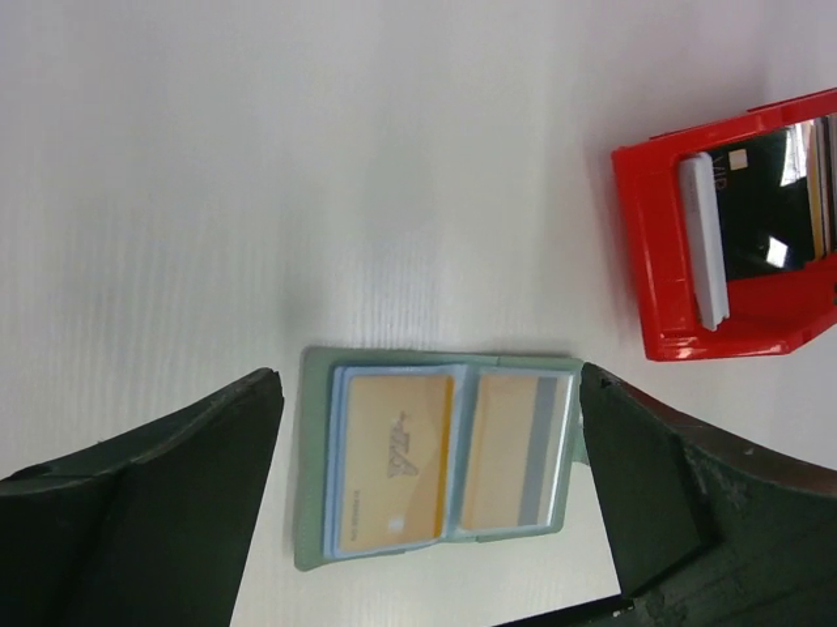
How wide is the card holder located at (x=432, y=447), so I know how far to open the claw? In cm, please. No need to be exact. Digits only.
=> 10
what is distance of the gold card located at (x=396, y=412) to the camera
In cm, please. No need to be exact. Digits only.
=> 25
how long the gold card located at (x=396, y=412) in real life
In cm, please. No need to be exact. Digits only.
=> 8
